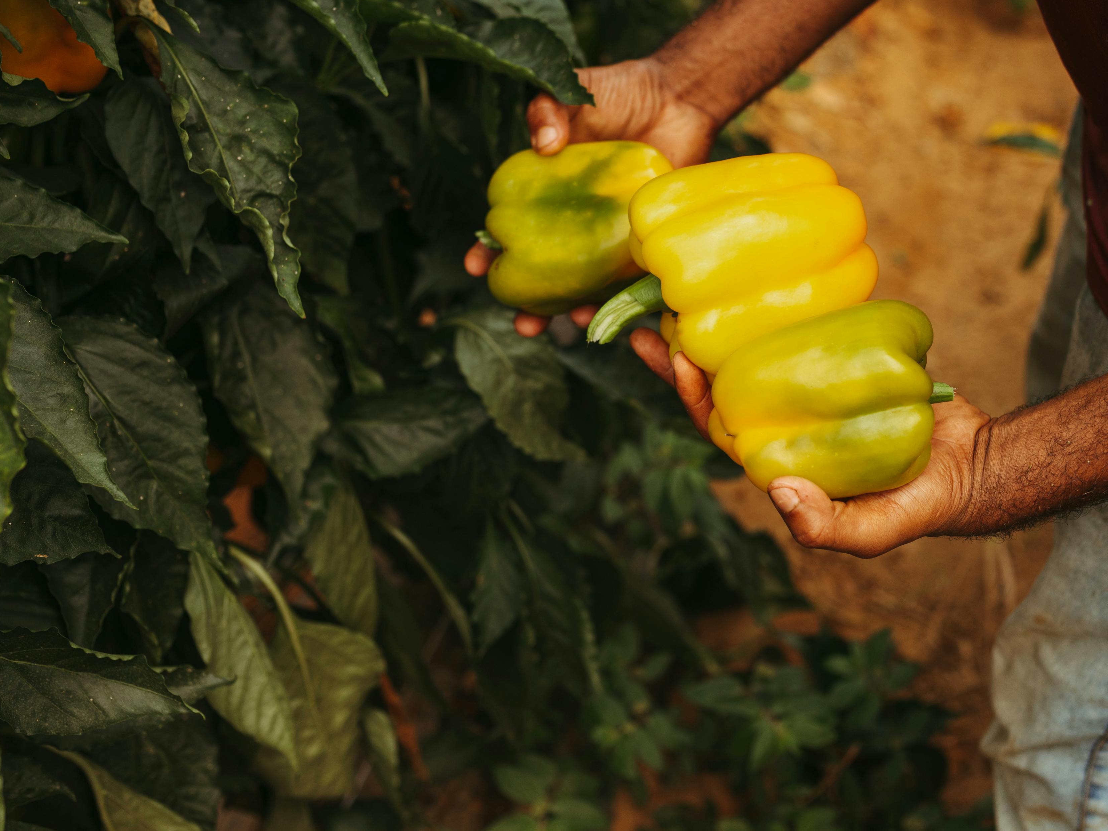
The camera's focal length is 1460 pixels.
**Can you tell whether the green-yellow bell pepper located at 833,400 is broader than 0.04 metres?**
Yes

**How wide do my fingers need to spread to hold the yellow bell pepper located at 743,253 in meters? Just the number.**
0.087

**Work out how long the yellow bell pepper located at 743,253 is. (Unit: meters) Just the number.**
0.144

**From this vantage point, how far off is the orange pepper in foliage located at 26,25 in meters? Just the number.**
0.612

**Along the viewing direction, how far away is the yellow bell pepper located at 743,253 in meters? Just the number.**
0.710

